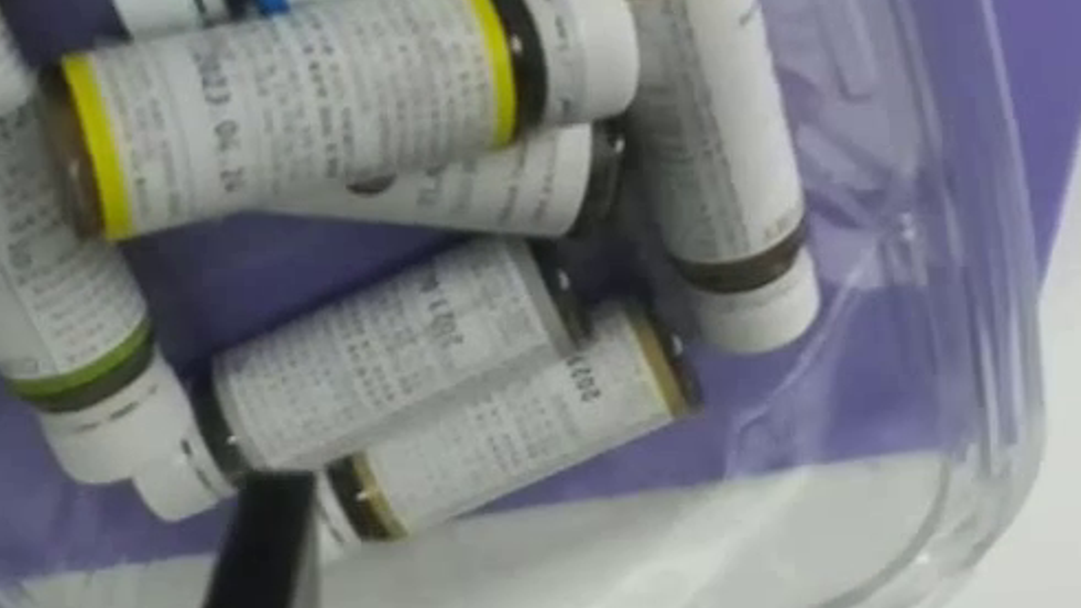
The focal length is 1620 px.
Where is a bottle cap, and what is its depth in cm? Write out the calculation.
Location: (747, 322)
Endpoints: (699, 331), (818, 290)
Apparent size = sqrt((818 - 699)**2 + (331 - 290)**2) = 126 px
Actual size ~ 2.2 cm
Distance = focal length * actual size / apparent size = 1620 * 2.2 / 126 = 28.3 cm
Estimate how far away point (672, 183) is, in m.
0.260
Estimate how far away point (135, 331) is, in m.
0.254
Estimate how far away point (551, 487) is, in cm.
32.5
